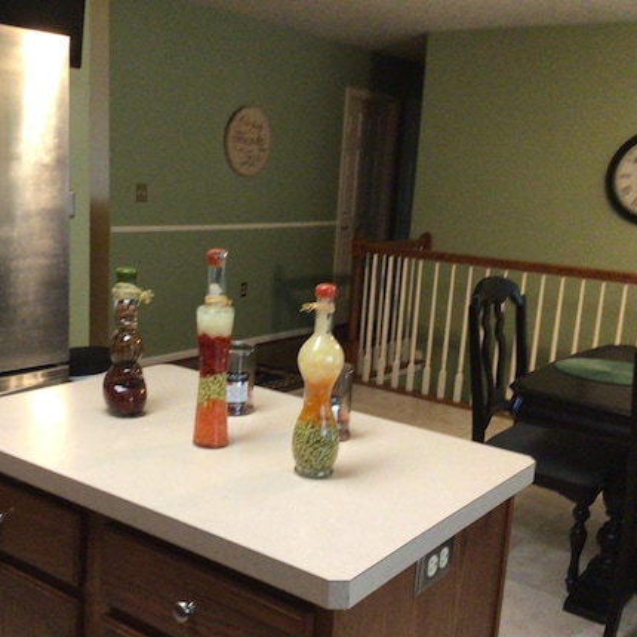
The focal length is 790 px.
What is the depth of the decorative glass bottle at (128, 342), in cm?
153.3
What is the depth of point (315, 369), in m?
1.24
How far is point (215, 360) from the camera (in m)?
1.36
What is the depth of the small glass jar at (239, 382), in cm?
161.7
